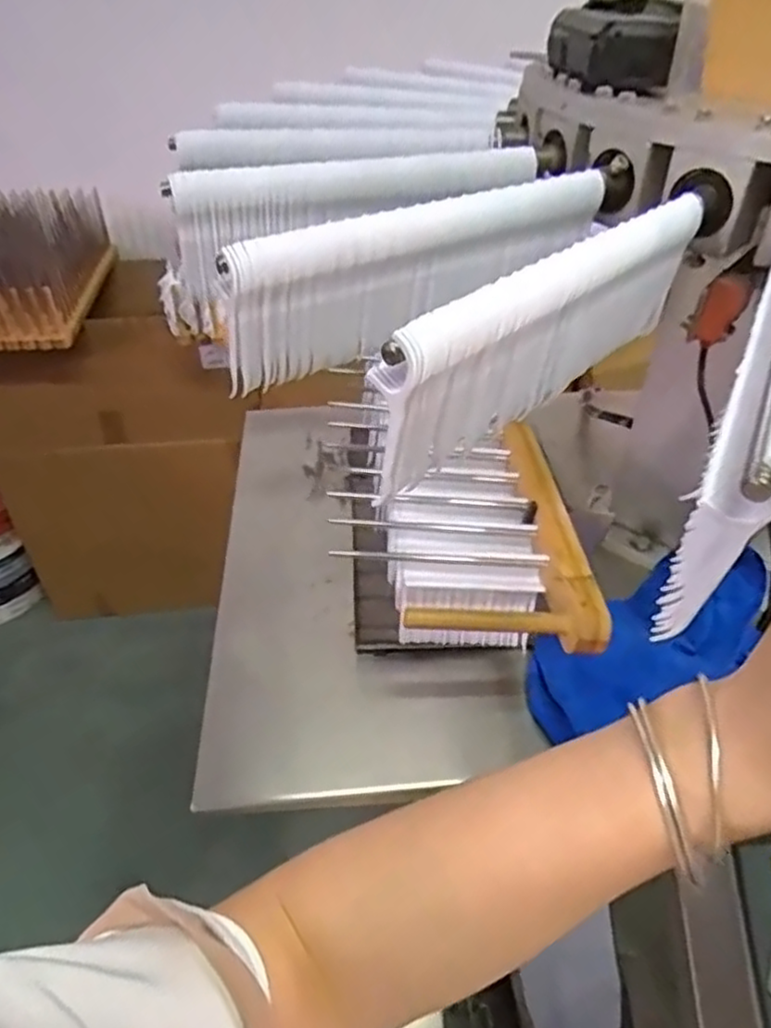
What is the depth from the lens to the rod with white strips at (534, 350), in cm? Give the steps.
Opposite edges: (375, 502), (699, 199)
Physical size across the line of sight ≈ 18.7 cm
Size in the image = √((699 − 375)² + (502 − 199)²) = 444 px
Focal length ≈ 690 px
Depth = focal length × physical size / size in the image = 690 × 18.7 / 444 = 29.1 cm
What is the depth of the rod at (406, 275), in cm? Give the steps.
Opposite edges: (217, 299), (596, 214)
Physical size across the line of sight ≈ 19.2 cm
Size in the image = √((596 − 217)² + (299 − 214)²) = 388 px
Depth = focal length × physical size / size in the image = 690 × 19.2 / 388 = 34.1 cm
